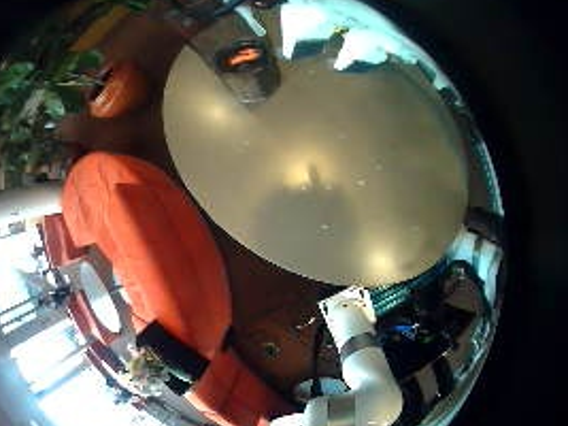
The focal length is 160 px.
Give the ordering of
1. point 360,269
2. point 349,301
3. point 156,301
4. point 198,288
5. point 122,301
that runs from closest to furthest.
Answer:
point 360,269 → point 349,301 → point 156,301 → point 198,288 → point 122,301

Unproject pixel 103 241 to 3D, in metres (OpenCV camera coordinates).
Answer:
(-1.360, 0.141, 0.684)

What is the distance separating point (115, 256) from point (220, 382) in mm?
1347

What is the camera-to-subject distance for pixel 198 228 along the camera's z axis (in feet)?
2.852

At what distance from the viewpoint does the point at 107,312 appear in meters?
0.693

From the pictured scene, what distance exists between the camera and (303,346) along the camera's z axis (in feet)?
3.595

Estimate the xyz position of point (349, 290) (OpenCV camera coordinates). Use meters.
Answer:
(0.180, 0.182, 0.384)

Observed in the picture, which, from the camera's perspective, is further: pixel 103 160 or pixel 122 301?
pixel 122 301

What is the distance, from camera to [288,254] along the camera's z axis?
326 millimetres

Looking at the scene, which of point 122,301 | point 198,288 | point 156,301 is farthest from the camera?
point 122,301

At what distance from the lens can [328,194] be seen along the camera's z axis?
0.320 m

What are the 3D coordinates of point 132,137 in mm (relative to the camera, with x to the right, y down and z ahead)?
(-1408, -916, 1108)

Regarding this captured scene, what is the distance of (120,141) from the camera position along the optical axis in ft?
3.631

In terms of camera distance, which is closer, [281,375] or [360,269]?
[360,269]

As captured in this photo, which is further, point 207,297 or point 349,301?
point 207,297

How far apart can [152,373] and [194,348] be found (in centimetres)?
31.1

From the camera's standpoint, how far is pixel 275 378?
1118mm

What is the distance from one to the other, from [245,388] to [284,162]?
5.846 ft

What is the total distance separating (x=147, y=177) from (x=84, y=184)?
85.2 centimetres

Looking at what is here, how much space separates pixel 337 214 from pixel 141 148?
1.738 m

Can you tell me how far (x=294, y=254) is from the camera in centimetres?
32.6

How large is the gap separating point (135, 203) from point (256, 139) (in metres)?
0.629

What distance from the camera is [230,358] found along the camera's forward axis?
3.249 feet
